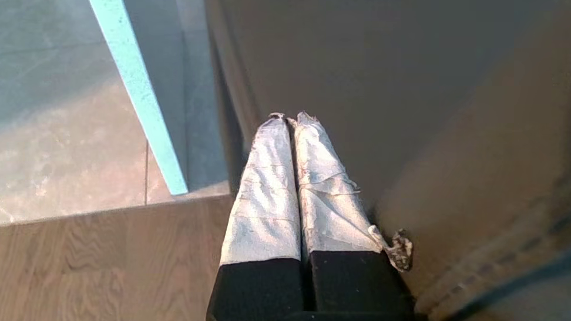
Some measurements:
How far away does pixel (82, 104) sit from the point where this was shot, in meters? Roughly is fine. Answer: 1.02 m.
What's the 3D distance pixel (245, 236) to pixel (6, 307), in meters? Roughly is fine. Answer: 0.88 m.
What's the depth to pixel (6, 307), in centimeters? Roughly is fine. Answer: 71 cm.
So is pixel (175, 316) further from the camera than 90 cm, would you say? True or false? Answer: False.
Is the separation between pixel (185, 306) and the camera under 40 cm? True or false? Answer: False.
